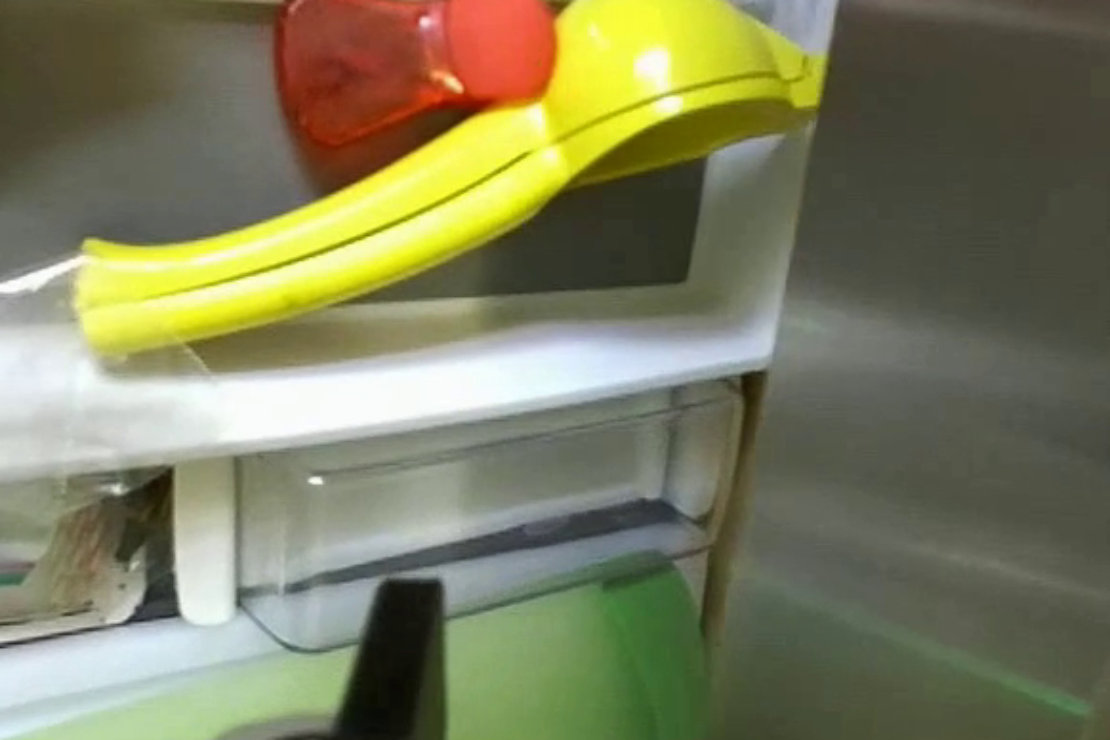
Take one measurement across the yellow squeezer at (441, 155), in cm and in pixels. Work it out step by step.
True span ~ 20.8 cm
Edges: (76, 298), (769, 28)
Span in pixels = sqrt((769 - 76)**2 + (298 - 28)**2) = 744 px
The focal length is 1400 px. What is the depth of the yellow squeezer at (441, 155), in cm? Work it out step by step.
Depth = focal length * true span / span in pixels = 1400 * 20.8 / 744 = 39.1 cm
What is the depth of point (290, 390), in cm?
39.1
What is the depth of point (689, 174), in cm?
47.9
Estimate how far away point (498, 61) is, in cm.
38.5
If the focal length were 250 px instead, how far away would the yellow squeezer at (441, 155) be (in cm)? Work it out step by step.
Depth = focal length * true span / span in pixels = 250 * 20.8 / 744 = 7.0 cm
